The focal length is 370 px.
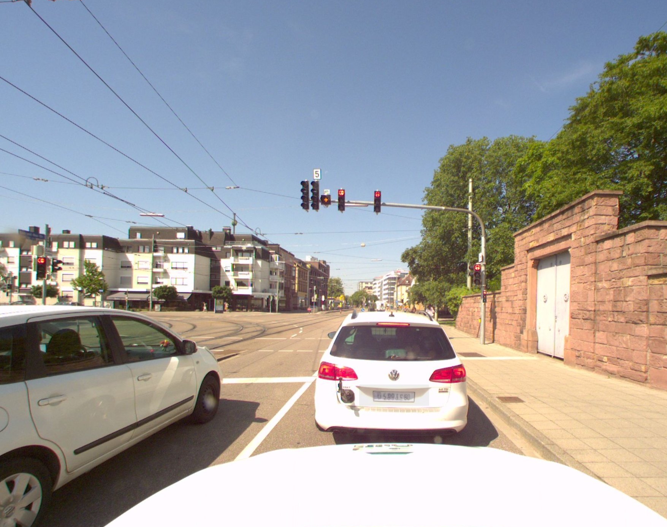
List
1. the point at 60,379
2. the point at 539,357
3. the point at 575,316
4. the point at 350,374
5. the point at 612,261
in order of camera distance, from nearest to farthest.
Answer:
1. the point at 60,379
2. the point at 350,374
3. the point at 612,261
4. the point at 575,316
5. the point at 539,357

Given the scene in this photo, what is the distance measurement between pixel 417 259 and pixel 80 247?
6398cm

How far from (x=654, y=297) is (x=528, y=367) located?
3.04 meters

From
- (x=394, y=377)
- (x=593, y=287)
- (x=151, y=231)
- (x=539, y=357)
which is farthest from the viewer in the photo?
(x=151, y=231)

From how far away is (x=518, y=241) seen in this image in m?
11.9

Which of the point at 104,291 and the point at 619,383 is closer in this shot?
the point at 619,383

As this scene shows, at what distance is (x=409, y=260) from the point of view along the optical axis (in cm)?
2725

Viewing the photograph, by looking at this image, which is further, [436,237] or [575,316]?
[436,237]

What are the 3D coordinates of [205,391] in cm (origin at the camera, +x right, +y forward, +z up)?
(-164, 491, -166)

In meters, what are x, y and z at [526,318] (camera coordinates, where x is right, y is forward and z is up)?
(6.16, 10.88, -1.69)

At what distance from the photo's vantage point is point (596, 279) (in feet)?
23.8

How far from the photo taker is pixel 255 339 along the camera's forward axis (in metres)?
16.5

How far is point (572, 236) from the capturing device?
8298 mm

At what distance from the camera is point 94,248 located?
223 feet

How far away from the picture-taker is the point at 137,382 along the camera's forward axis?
11.8 feet

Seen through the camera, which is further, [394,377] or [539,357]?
[539,357]

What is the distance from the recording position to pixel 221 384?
17.4 ft

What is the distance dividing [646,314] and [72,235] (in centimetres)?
7891

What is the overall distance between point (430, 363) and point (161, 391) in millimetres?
2752

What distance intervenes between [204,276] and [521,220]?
62005 mm

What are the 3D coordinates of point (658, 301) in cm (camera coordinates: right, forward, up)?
(545, 551, -60)

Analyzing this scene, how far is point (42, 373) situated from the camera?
2736mm

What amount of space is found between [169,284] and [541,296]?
6828 centimetres
